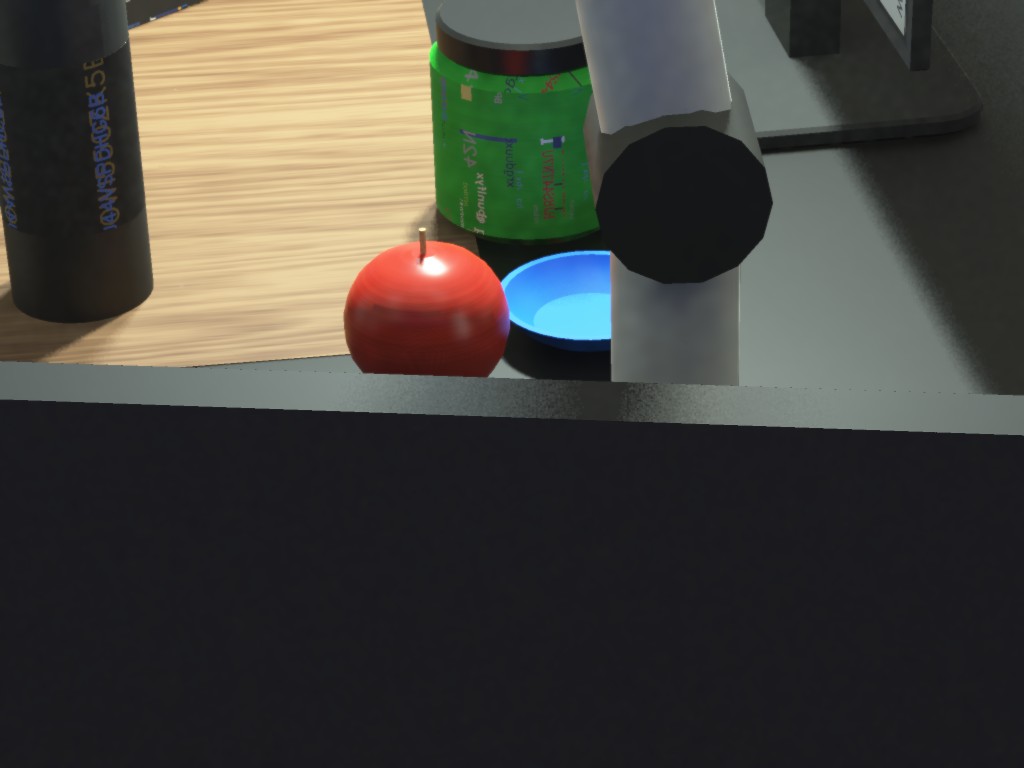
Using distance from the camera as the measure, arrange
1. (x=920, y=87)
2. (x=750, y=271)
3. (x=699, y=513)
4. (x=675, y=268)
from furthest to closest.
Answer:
(x=920, y=87) → (x=750, y=271) → (x=675, y=268) → (x=699, y=513)

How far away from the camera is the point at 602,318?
1184mm

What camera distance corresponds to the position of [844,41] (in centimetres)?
141.2

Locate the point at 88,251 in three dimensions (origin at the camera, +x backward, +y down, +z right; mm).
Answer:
(-1185, -55, -174)

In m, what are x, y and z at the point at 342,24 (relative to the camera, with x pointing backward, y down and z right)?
(-1.474, -0.184, -0.087)

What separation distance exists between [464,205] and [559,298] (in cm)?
7.5

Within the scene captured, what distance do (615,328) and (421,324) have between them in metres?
0.106

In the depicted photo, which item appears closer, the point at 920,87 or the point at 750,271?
the point at 750,271

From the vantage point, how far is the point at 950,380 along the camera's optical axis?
1139mm

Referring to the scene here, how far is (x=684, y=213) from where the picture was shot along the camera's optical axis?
0.968 metres

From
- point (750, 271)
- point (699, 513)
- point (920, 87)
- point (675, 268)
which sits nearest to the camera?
point (699, 513)

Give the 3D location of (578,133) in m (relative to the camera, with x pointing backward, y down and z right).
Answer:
(-1.223, -0.106, 0.028)

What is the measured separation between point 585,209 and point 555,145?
0.036m

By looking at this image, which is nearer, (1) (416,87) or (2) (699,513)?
(2) (699,513)

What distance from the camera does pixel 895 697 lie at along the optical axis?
763mm

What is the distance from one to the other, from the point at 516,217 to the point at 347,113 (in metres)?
0.171

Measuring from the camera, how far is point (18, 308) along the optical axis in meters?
1.212

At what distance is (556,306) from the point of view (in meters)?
1.194

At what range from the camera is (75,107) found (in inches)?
45.41

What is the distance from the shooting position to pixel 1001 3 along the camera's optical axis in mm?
1475

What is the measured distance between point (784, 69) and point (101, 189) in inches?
14.65

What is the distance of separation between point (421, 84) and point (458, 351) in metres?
0.330

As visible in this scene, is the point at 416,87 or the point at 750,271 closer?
the point at 750,271
